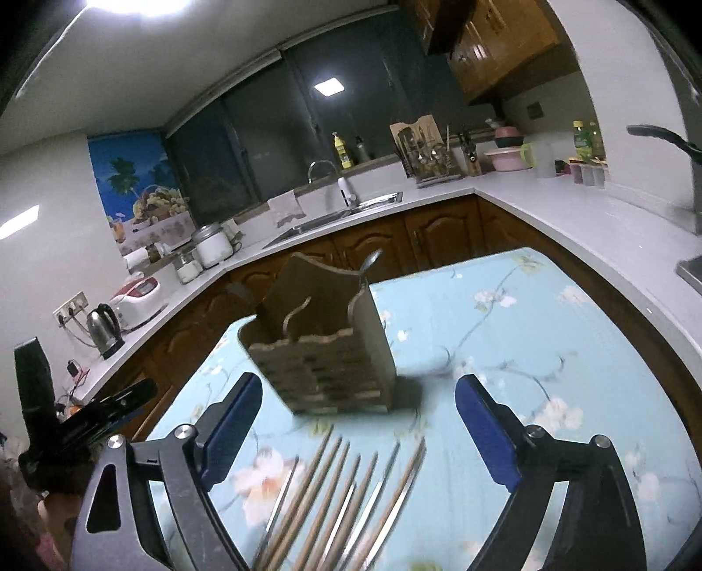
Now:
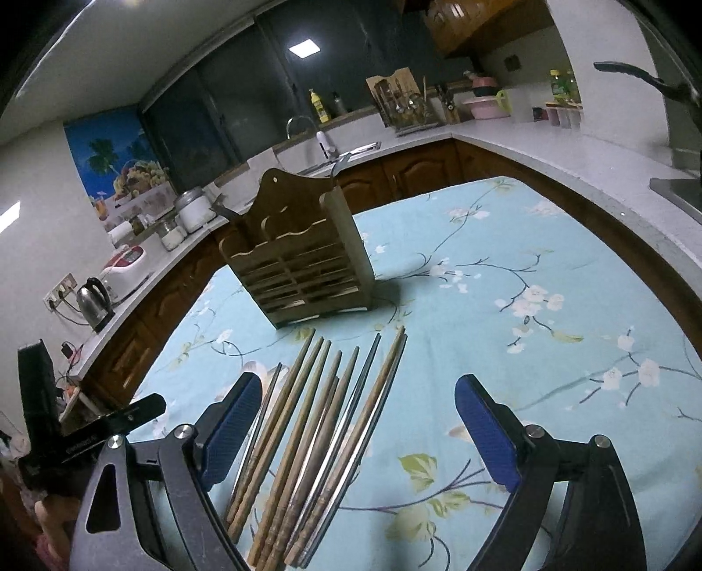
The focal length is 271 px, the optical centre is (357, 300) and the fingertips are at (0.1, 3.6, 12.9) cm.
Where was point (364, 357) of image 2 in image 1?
[382, 466]
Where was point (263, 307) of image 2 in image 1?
[281, 394]
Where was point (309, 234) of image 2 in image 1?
[334, 343]
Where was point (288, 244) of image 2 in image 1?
[311, 349]
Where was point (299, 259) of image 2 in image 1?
[321, 361]
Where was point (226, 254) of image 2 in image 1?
[244, 341]
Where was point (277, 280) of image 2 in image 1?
[297, 375]
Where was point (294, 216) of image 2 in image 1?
[317, 311]
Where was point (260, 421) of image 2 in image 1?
[278, 513]
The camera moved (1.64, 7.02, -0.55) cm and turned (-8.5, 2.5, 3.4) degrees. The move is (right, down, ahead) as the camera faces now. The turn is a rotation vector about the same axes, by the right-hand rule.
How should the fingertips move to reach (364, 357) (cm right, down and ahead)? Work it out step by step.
Match in image 1: (382, 466)
Lens distortion: too large to triangulate
Depth by eye ≈ 25.7 cm
Right of the camera = (x - centre x) · depth / focal length = (364 - 357) · 25.7 / 271 = 0.7 cm
Down from the camera = (y - centre y) · depth / focal length = (357 - 300) · 25.7 / 271 = 5.4 cm
Offset = (right, down, depth) - fingertips = (0.7, 5.4, 25.7) - (0.1, 3.6, 12.9) = (0.6, 1.8, 12.8) cm
Between the fingers? no
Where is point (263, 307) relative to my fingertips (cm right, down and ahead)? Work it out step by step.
Match in image 1: (281, 394)
Lens distortion: too large to triangulate
Depth by eye ≈ 33.7 cm
Right of the camera ≈ -12.1 cm
Down from the camera ≈ 0.8 cm
Offset = (right, down, depth) - fingertips = (-12.1, 0.8, 33.7) - (0.1, 3.6, 12.9) = (-12.2, -2.8, 20.8) cm
Between the fingers? no
